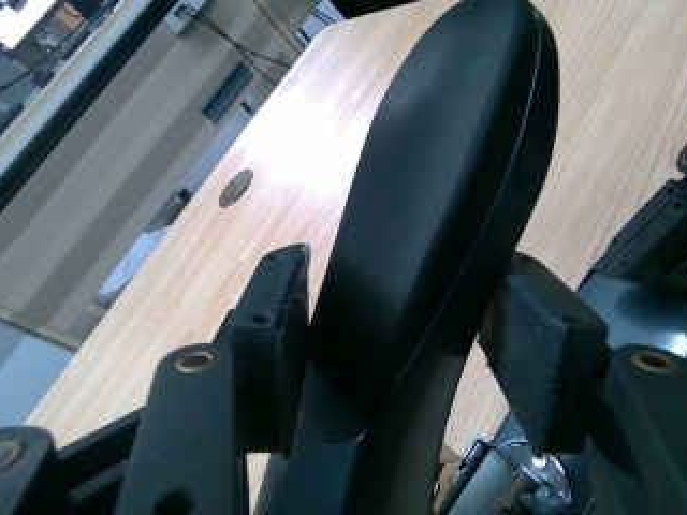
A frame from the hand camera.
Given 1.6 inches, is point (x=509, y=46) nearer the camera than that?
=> No
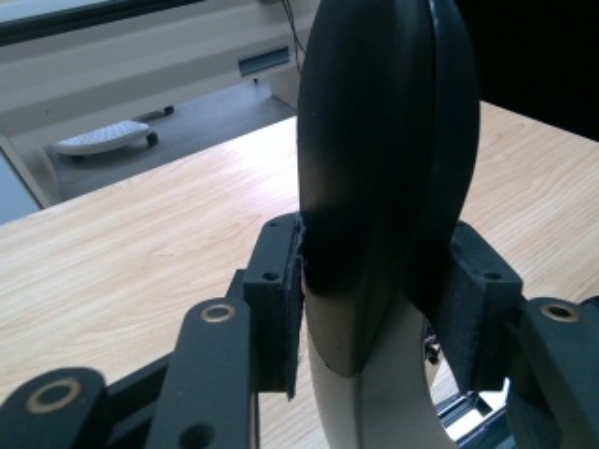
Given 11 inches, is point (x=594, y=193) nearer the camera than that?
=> No
